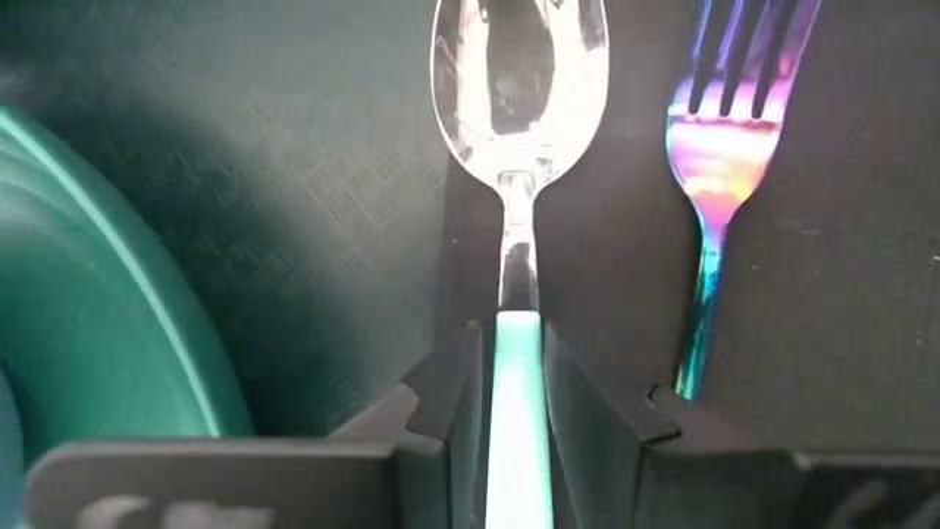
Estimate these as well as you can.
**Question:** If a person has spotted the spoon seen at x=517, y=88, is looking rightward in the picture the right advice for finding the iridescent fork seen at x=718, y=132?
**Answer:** yes

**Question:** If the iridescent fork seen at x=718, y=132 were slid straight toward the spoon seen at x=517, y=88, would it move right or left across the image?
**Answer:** left

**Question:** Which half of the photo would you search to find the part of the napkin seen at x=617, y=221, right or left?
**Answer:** right

